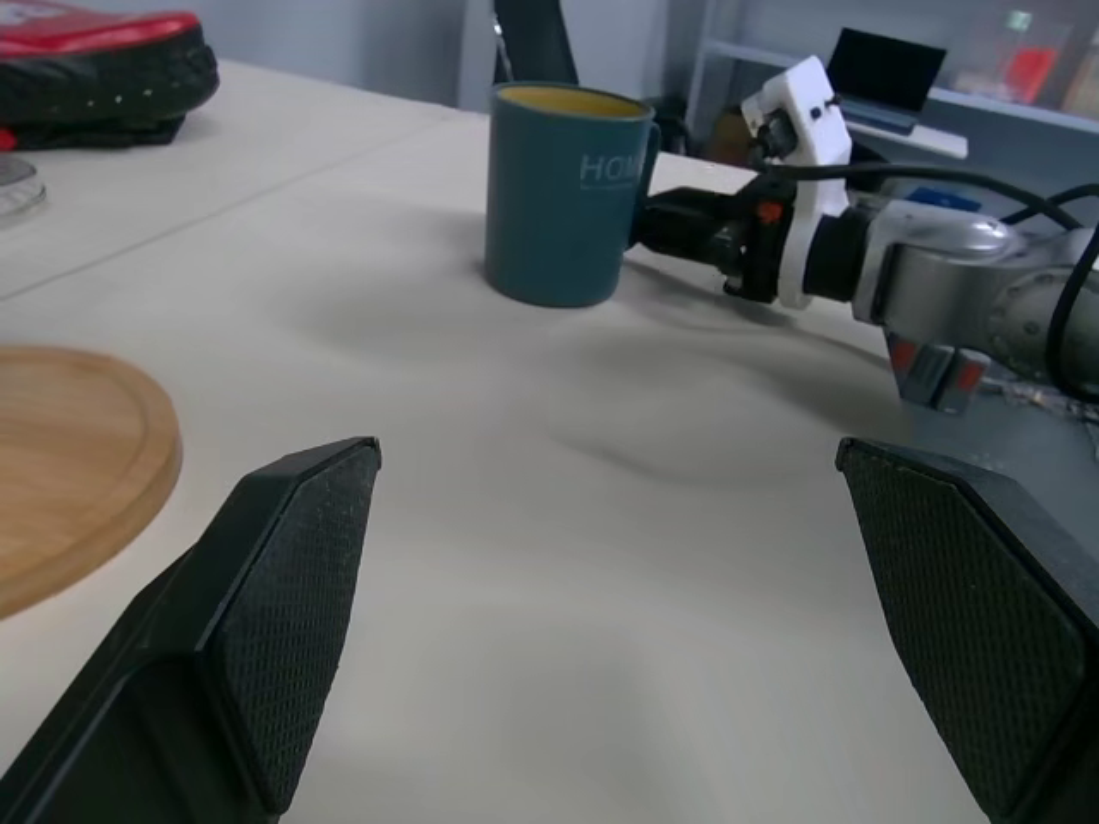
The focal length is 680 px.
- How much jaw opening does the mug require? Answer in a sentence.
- It measures about 76 millimeters.
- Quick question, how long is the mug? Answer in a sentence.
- I'd put the mug at 117 millimeters.
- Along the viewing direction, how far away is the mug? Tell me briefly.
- Around 317 millimeters.
